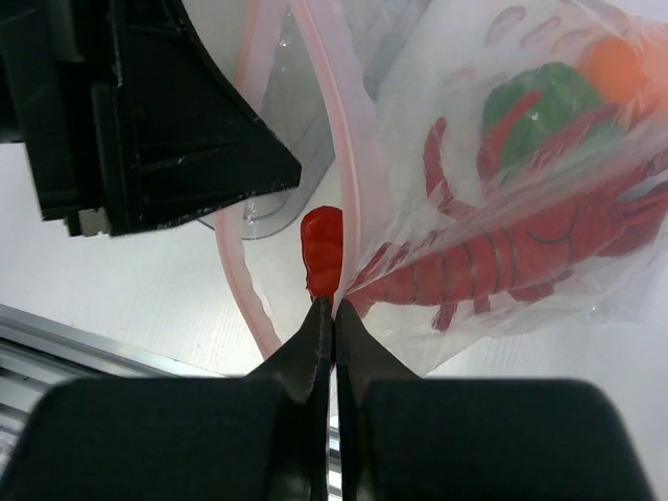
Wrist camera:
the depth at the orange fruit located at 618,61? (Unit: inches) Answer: around 11.2 inches
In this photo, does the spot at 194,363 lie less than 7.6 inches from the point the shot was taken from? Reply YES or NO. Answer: NO
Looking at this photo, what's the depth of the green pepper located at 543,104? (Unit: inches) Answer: around 11.9 inches
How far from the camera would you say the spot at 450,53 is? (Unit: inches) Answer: around 13.2 inches
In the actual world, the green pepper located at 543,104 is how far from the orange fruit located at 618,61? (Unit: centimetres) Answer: around 5.4 centimetres
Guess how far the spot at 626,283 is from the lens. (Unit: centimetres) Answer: around 30.7 centimetres
